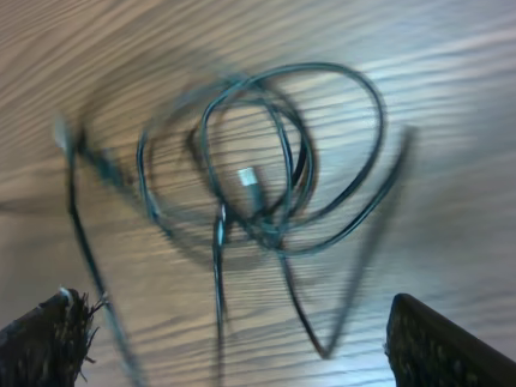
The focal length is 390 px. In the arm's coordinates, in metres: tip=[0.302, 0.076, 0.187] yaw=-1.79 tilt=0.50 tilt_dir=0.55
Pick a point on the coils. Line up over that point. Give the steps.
Coils: pixel (259, 161)
Going straight down, the gripper lands at: (343, 198)
Error right in the picture ≈ -0.063 m
Error up in the picture ≈ 0.025 m
Picture right, in the arm's axes = (cos(yaw), sin(yaw)) = (cos(-1.79), sin(-1.79)) = (-0.217, -0.976)
Picture up, in the arm's axes = (-sin(yaw), cos(yaw)) = (0.976, -0.217)
Move = error right × picture right + error up × picture up = -0.063 × (-0.217, -0.976) + 0.025 × (0.976, -0.217) = (0.038, 0.056) m
Goal = tip + move = (0.302, 0.076) + (0.038, 0.056) = (0.340, 0.132) m
Length of the move = √(0.038² + 0.056²) = 0.068 m
Lined up before the move (within 0.02 m)? 0.068 ≥ 0.02, so no
